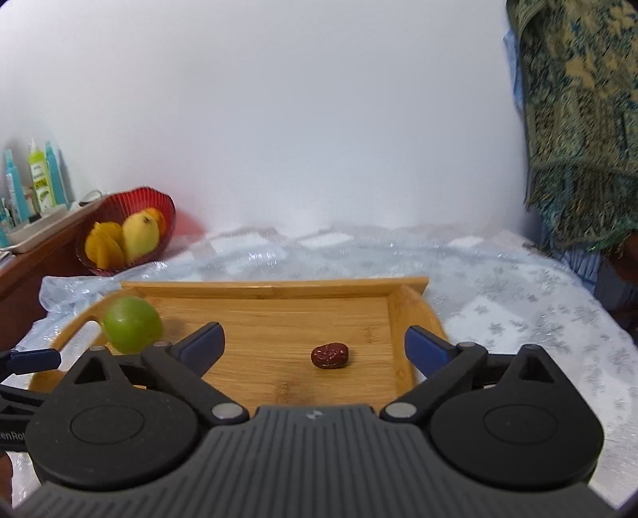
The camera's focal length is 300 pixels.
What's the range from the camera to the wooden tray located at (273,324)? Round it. Roughly 28 cm from the viewpoint.
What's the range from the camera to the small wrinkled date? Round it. About 21 cm.
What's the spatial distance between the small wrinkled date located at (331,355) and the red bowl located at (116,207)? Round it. About 58 cm.
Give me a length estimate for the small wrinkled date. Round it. I make the small wrinkled date about 3 cm.
